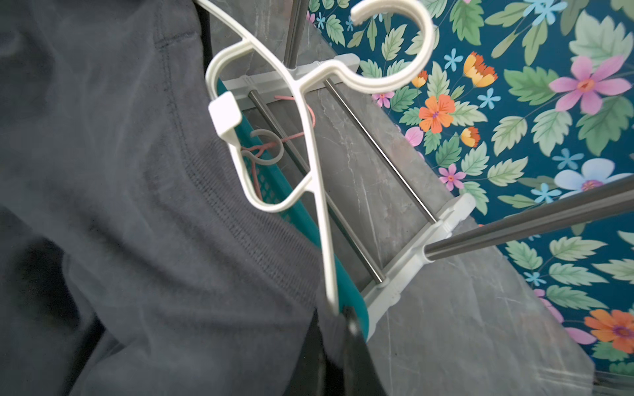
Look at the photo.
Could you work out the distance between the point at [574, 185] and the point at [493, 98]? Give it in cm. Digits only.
18.0
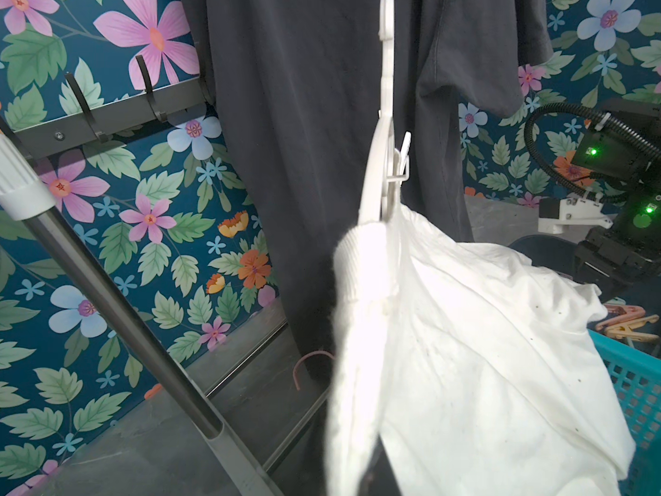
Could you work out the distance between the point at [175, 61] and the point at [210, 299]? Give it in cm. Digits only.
36.8
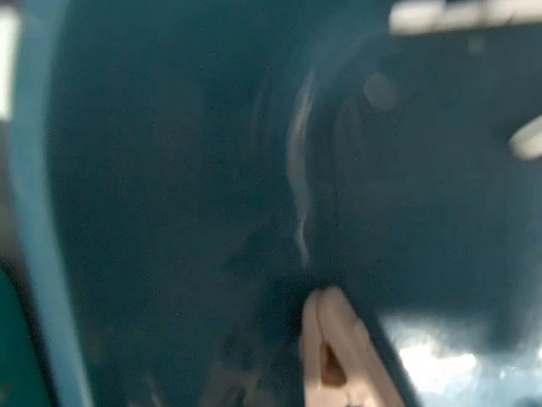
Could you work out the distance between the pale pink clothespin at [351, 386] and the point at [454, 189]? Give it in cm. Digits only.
5.1
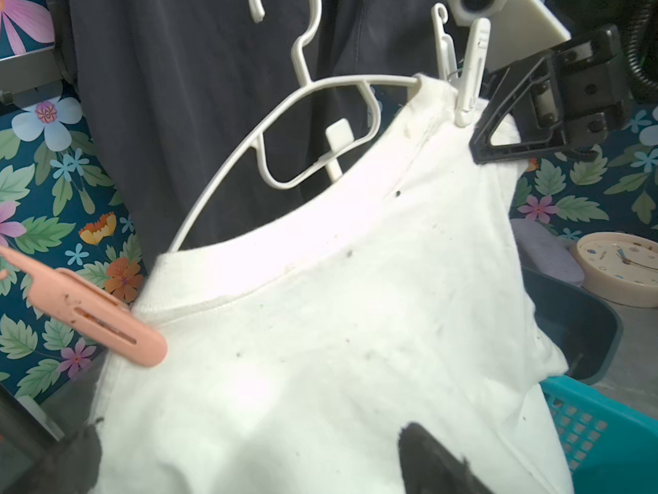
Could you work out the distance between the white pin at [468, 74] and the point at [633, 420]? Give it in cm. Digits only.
32.7
